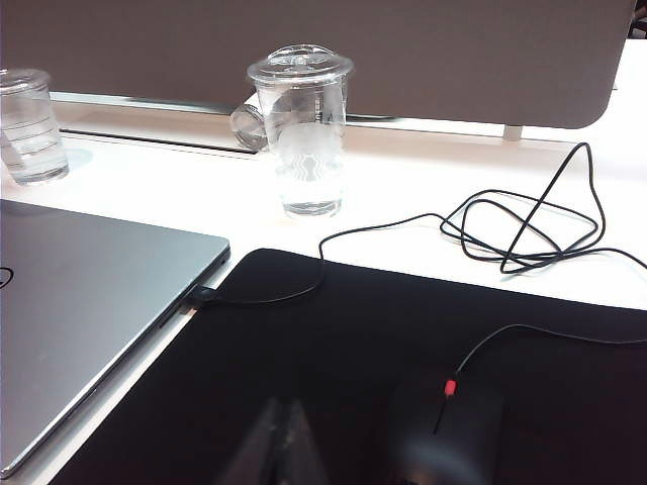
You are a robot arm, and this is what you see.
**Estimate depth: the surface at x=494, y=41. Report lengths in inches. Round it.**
The surface at x=494, y=41 sits about 22in away.

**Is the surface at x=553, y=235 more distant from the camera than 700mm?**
No

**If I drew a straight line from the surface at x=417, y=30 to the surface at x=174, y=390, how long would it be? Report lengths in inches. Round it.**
My estimate is 20in.

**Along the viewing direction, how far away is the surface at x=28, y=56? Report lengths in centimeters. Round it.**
It's roughly 85cm from the lens.

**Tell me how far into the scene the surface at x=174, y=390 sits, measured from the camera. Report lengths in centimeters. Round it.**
Somewhere near 29cm.

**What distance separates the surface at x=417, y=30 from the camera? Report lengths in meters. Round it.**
I'd say 0.58m.

